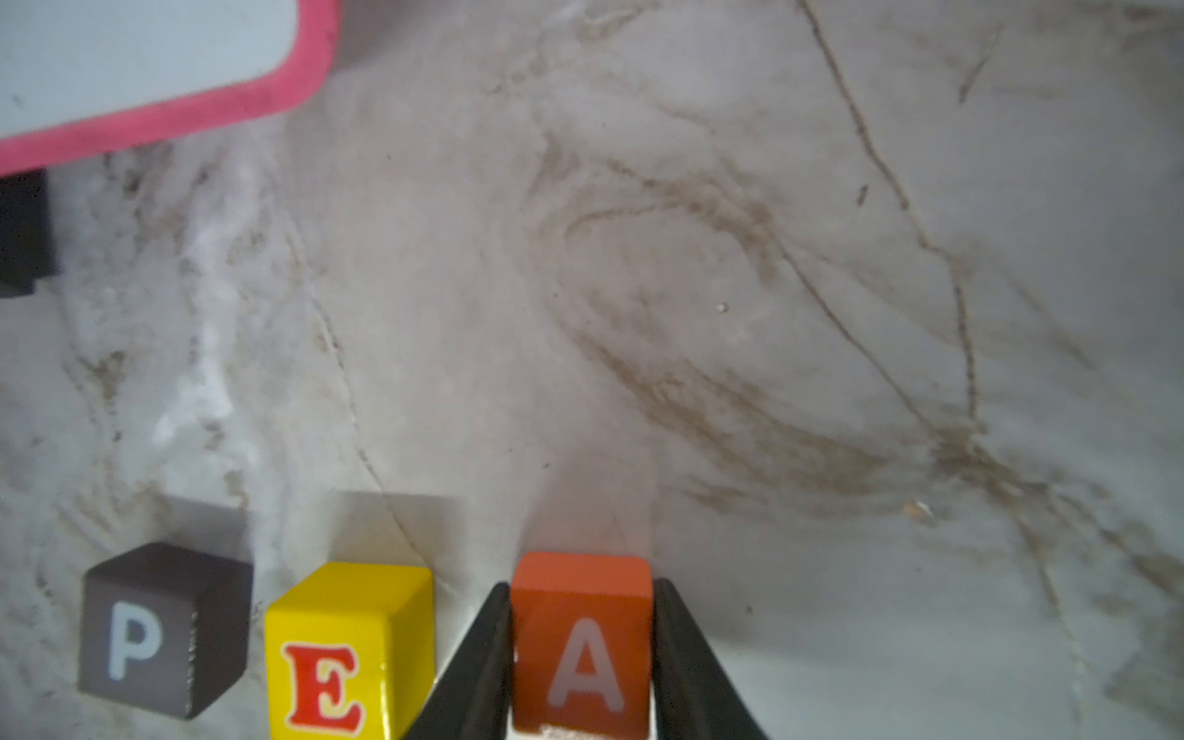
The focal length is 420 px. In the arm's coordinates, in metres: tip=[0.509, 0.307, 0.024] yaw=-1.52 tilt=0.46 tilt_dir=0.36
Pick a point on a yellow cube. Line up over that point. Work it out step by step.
Yellow cube: at (351, 625)
Spot straight below the gripper: (585, 605)
Error right in the picture ~ -0.047 m
Error up in the picture ~ 0.001 m
Picture right, in the arm's axes = (cos(yaw), sin(yaw)) = (cos(-1.52), sin(-1.52)) = (0.051, -0.999)
Picture up, in the arm's axes = (-sin(yaw), cos(yaw)) = (0.999, 0.051)
Move = error right * picture right + error up * picture up = -0.047 * (0.051, -0.999) + 0.001 * (0.999, 0.051) = (-0.001, 0.047) m
Target = tip + move = (0.509, 0.307) + (-0.001, 0.047) = (0.508, 0.354) m
Length of the move = sqrt((-0.001)**2 + 0.047**2) = 0.047 m
Lined up already (within 0.02 m)? 0.047 >= 0.02, so no
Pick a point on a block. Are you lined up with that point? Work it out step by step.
Block: at (166, 599)
Spot straight below the gripper: (585, 605)
Error right in the picture ~ -0.095 m
Error up in the picture ~ 0.000 m
Picture right, in the arm's axes = (cos(yaw), sin(yaw)) = (cos(-1.52), sin(-1.52)) = (0.051, -0.999)
Picture up, in the arm's axes = (-sin(yaw), cos(yaw)) = (0.999, 0.051)
Move = error right * picture right + error up * picture up = -0.095 * (0.051, -0.999) + 0.000 * (0.999, 0.051) = (-0.005, 0.095) m
Target = tip + move = (0.509, 0.307) + (-0.005, 0.095) = (0.504, 0.402) m
Length of the move = sqrt((-0.005)**2 + 0.095**2) = 0.095 m
Lined up (within 0.02 m)? 0.095 >= 0.02, so no
